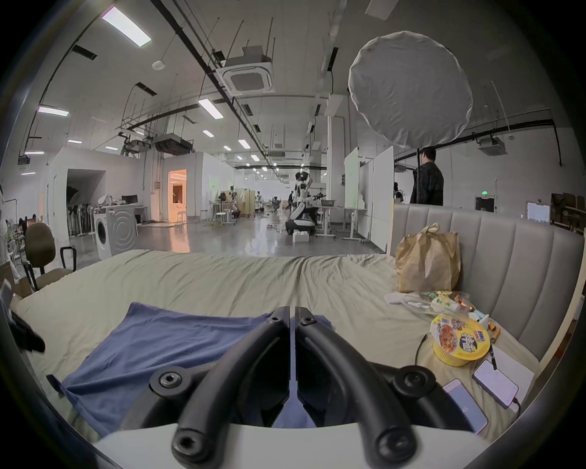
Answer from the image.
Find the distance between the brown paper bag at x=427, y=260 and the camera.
51.5 cm
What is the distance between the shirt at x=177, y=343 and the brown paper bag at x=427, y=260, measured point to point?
82.2 cm
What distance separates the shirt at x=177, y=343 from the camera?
30.4 cm
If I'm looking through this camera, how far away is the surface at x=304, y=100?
509.6 cm
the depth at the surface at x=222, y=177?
705.9 cm
